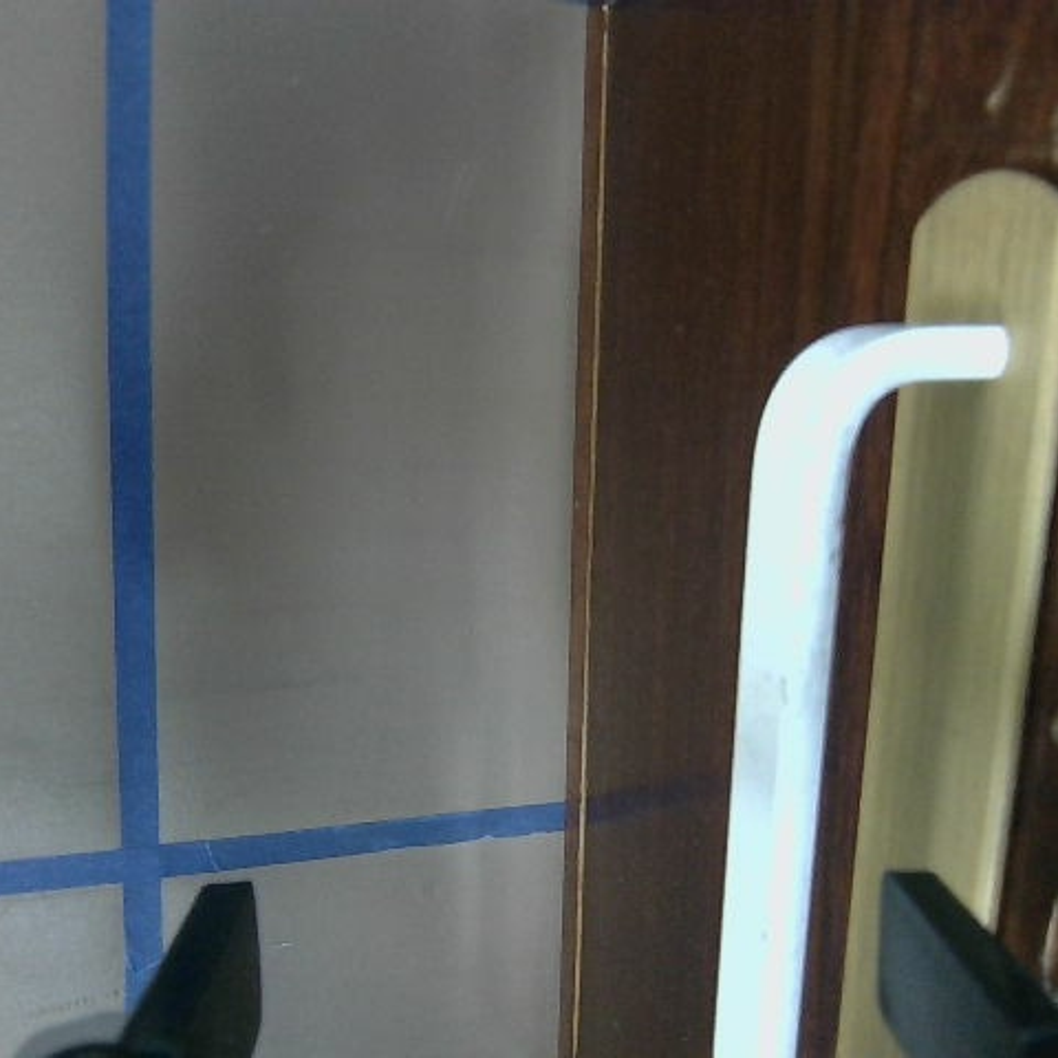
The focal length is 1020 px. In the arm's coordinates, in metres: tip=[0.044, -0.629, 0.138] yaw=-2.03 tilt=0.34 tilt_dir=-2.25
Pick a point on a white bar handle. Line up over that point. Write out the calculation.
White bar handle: pixel (790, 726)
Where the gripper would land: (367, 650)
Error right in the picture ≈ 0.028 m
Error up in the picture ≈ 0.032 m, ignoring height (the point only appears below the landing spot because of the viewpoint)
Picture right, in the arm's axes = (cos(yaw), sin(yaw)) = (cos(-2.03), sin(-2.03)) = (-0.443, -0.896)
Picture up, in the arm's axes = (-sin(yaw), cos(yaw)) = (0.896, -0.443)
Move = error right * picture right + error up * picture up = 0.028 * (-0.443, -0.896) + 0.032 * (0.896, -0.443) = (0.016, -0.039) m
Goal = tip + move = (0.044, -0.629) + (0.016, -0.039) = (0.060, -0.668) m
Distance to move = sqrt(0.016^2 + (-0.039)^2) = 0.042 m
Lined up to begin with (within 0.02 m)? 0.042 >= 0.02, so no
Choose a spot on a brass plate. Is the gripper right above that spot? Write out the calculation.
Brass plate: pixel (975, 662)
Where the gripper would land: (367, 650)
Error right in the picture ≈ 0.057 m
Error up in the picture ≈ 0.038 m
Picture right, in the arm's axes = (cos(yaw), sin(yaw)) = (cos(-2.03), sin(-2.03)) = (-0.443, -0.896)
Picture up, in the arm's axes = (-sin(yaw), cos(yaw)) = (0.896, -0.443)
Move = error right * picture right + error up * picture up = 0.057 * (-0.443, -0.896) + 0.038 * (0.896, -0.443) = (0.009, -0.068) m
Goal = tip + move = (0.044, -0.629) + (0.009, -0.068) = (0.053, -0.697) m
Distance to move = sqrt(0.009^2 + (-0.068)^2) = 0.069 m
Lined up (within 0.02 m)? 0.069 >= 0.02, so no
